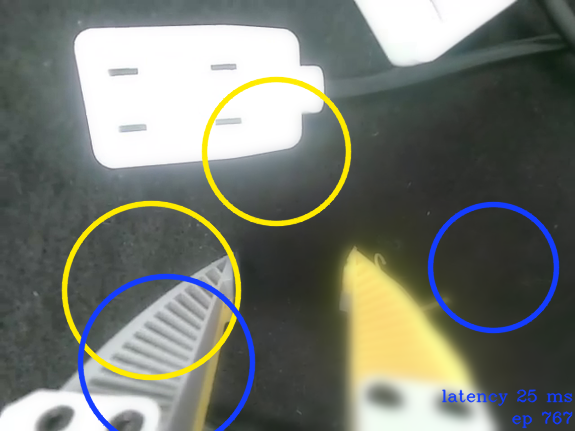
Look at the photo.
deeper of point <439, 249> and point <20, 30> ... point <439, 249>
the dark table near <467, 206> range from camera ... 12.4 cm
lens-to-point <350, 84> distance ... 11.0 cm
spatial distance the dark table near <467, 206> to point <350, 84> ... 5.2 cm
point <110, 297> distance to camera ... 12.4 cm
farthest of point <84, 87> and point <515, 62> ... point <515, 62>
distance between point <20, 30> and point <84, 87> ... 3.4 cm
